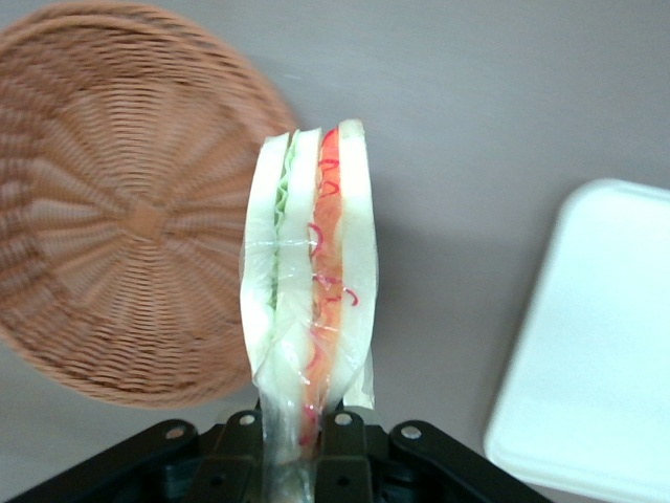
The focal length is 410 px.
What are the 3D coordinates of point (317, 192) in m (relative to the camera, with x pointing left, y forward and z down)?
(0.007, 0.146, -0.023)

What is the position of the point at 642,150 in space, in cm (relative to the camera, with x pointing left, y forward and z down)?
(-22.9, 30.3, -8.0)

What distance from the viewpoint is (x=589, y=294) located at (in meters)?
0.328

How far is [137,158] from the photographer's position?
32.1cm

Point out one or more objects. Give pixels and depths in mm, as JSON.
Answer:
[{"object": "sandwich", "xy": [309, 271], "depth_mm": 131}, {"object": "basket", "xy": [115, 209], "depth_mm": 334}, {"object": "tray", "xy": [586, 367], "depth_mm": 342}]

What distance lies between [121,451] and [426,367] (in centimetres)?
29.3

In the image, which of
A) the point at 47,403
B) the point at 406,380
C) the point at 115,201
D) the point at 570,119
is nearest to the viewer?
the point at 570,119

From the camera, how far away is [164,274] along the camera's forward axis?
342mm

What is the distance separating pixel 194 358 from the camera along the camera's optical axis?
1.120ft

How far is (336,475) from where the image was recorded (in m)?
0.087

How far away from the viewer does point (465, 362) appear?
0.354 metres

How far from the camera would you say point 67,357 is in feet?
1.100

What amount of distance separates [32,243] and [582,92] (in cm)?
45.6

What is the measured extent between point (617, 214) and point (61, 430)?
1.787 feet

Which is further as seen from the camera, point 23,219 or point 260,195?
point 23,219

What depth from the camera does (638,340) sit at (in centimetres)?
33.3

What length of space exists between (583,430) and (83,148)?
48.5 centimetres

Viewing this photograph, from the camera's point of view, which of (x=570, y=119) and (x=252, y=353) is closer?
(x=252, y=353)
